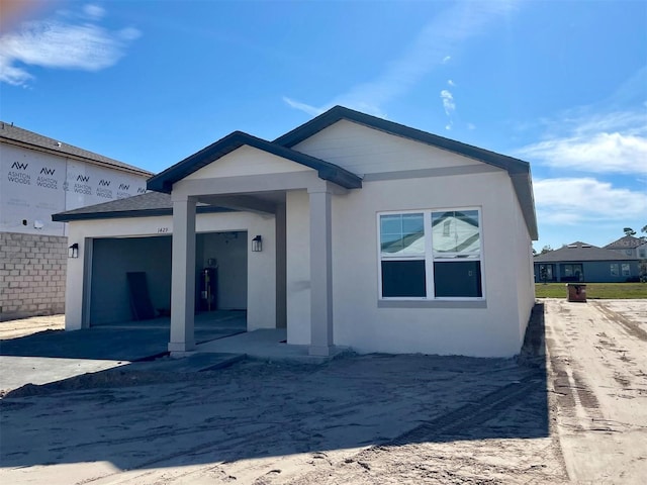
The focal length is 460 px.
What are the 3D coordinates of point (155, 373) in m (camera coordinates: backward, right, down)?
(-7.45, -2.70, 2.10)

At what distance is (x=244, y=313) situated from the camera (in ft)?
54.1

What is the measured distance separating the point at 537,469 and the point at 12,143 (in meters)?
20.5

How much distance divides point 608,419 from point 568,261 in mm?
55240

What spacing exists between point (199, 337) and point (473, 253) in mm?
6516

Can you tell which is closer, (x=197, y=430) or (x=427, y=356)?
(x=197, y=430)

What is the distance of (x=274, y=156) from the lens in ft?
28.8

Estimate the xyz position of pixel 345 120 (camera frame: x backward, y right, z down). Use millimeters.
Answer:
(-9766, 457, -2560)

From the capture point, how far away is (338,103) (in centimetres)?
970

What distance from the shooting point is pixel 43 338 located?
39.2 ft

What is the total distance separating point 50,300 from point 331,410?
17355 millimetres

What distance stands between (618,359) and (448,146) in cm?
492

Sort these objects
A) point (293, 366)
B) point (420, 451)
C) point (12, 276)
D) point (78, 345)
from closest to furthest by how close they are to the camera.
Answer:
point (420, 451), point (293, 366), point (78, 345), point (12, 276)

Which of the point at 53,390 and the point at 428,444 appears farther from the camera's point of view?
the point at 53,390

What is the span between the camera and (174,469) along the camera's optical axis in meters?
3.76

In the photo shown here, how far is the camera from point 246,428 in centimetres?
475

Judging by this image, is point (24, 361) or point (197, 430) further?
point (24, 361)

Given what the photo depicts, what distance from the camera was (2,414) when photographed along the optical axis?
5543 millimetres

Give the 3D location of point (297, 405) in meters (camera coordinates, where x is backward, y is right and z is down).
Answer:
(-5.57, -0.31, 1.96)

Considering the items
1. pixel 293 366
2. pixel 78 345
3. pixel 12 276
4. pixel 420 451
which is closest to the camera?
pixel 420 451

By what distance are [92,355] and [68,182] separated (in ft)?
44.8

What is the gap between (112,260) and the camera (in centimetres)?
1496

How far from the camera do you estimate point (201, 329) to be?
12.5 metres
